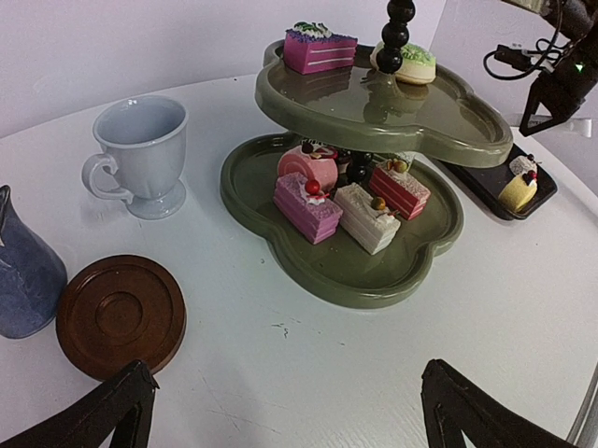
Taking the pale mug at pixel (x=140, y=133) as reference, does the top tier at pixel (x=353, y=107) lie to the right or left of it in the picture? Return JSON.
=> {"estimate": "right"}
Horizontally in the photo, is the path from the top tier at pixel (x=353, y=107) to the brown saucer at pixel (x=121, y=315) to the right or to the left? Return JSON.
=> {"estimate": "left"}
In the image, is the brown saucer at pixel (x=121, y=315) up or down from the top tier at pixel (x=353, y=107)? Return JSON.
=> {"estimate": "down"}
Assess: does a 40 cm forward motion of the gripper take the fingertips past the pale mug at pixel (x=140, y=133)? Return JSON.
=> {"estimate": true}
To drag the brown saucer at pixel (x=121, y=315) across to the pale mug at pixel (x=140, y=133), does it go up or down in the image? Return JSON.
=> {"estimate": "up"}
